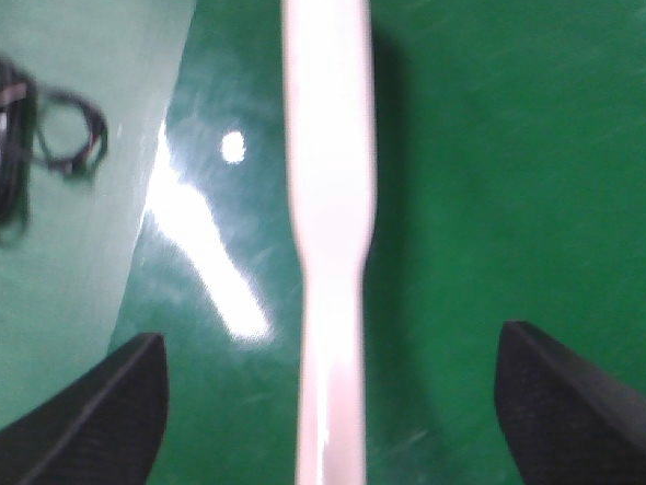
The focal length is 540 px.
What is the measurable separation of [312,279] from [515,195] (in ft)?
0.42

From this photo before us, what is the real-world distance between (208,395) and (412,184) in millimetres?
155

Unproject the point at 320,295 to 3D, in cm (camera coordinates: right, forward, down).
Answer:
(-0.1, 22.4, 2.2)

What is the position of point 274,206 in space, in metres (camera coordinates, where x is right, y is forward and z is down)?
(-0.027, 0.298, -0.020)

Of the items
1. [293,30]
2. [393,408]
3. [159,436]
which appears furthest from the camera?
[393,408]

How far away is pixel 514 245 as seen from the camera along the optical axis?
28.2 cm

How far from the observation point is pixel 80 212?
0.31 m

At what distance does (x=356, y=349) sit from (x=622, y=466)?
14.7cm

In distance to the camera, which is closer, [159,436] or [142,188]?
[159,436]

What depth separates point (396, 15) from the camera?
1.017ft

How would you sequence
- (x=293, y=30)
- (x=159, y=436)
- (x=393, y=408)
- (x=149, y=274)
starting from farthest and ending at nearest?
1. (x=149, y=274)
2. (x=393, y=408)
3. (x=293, y=30)
4. (x=159, y=436)

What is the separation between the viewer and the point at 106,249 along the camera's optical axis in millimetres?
302

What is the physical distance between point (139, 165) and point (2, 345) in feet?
0.40

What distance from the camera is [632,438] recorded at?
73mm

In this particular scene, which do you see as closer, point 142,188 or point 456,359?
point 456,359

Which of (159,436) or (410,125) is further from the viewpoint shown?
(410,125)

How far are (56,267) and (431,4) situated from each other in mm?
258

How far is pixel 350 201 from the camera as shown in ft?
0.77

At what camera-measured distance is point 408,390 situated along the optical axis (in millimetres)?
276

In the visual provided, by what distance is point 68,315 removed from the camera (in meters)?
0.30

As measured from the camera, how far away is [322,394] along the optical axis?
0.688ft

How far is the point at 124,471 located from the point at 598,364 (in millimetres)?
243

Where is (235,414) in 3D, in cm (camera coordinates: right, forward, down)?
(-4.5, 28.2, 8.9)
